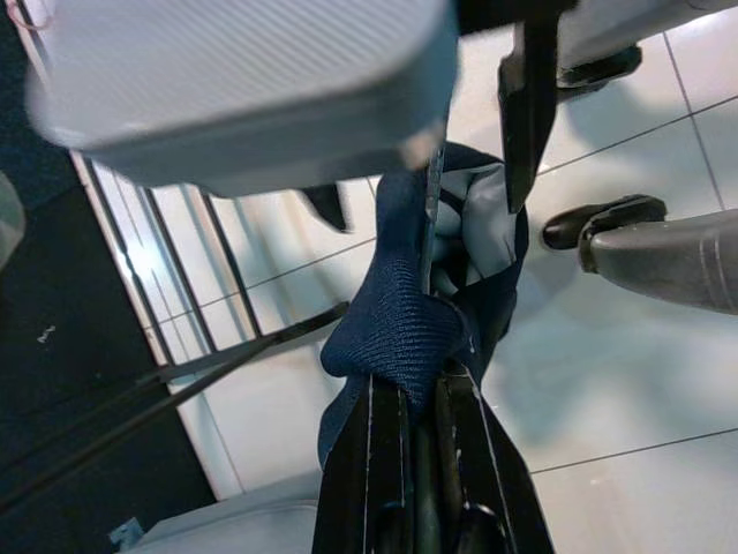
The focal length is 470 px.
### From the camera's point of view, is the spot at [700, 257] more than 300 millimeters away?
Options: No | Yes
Yes

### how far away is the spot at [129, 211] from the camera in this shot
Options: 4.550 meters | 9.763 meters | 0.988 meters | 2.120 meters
0.988 meters

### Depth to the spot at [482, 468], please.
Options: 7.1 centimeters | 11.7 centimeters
7.1 centimeters

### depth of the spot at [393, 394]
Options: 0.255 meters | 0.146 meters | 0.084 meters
0.084 meters

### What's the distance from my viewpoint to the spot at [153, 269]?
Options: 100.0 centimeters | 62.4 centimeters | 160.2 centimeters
100.0 centimeters

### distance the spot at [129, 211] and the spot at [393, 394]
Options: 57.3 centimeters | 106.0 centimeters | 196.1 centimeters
106.0 centimeters

